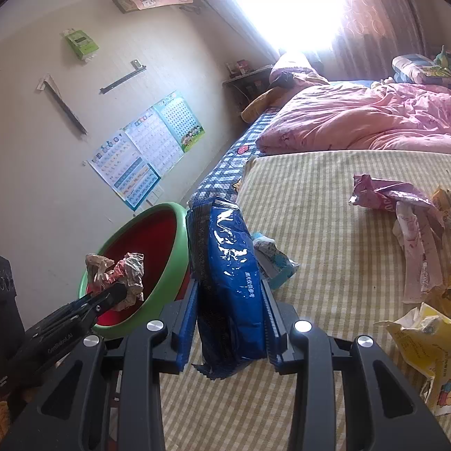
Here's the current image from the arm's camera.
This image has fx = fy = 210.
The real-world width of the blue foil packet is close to 3.1 centimetres.
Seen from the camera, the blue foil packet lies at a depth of 9.3 centimetres.
